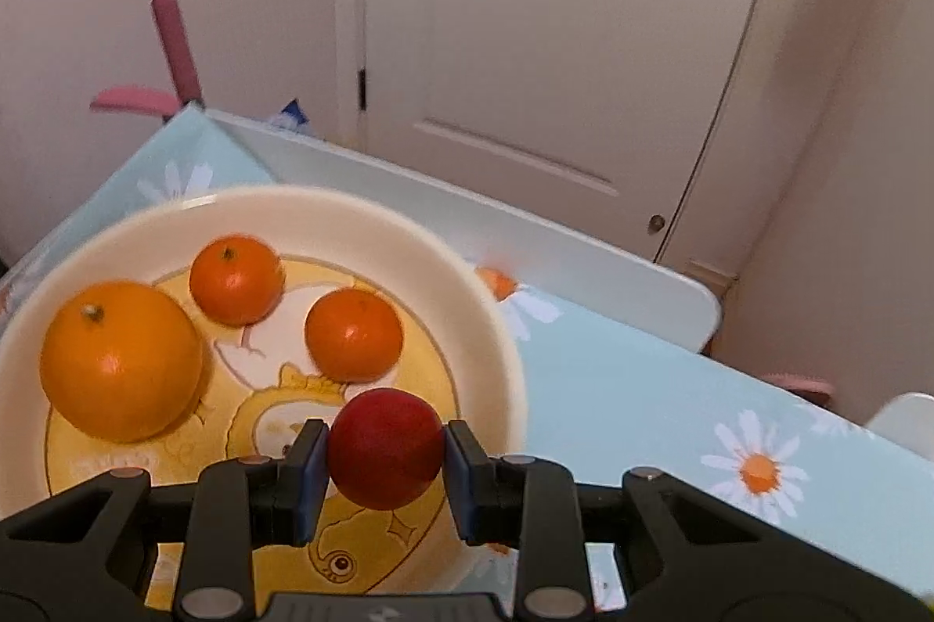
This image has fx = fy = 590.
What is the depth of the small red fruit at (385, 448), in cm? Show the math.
Physical span: about 2.9 cm
Edge pixels: (377, 509), (394, 389)
Apparent span = sqrt((394 - 377)^2 + (509 - 389)^2) = 121 px
Distance = focal length * physical span / apparent span = 590 * 2.9 / 121 = 14.1 cm
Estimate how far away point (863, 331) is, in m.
0.51
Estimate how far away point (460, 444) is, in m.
0.12
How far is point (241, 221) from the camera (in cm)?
25.6
